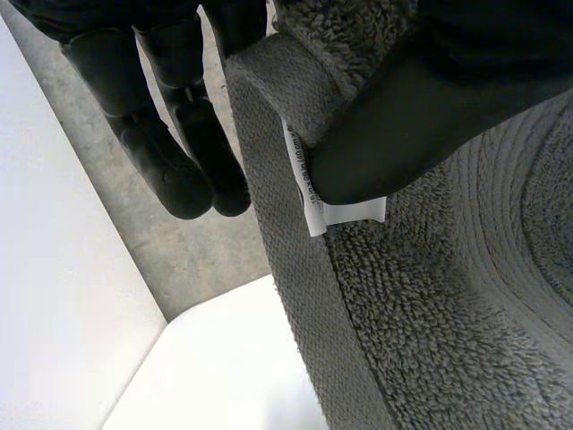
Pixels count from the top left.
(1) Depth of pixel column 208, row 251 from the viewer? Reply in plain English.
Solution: Its depth is about 59.9cm.
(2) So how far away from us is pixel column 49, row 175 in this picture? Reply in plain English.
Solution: It's roughly 47.4cm from the lens.
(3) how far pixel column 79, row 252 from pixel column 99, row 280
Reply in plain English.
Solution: roughly 4.8cm
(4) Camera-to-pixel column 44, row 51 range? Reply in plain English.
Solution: Estimated at 53.0cm.
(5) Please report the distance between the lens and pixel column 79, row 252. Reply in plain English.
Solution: Its depth is about 46.5cm.
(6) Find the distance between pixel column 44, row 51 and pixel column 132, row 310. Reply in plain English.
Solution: approx 41.6cm
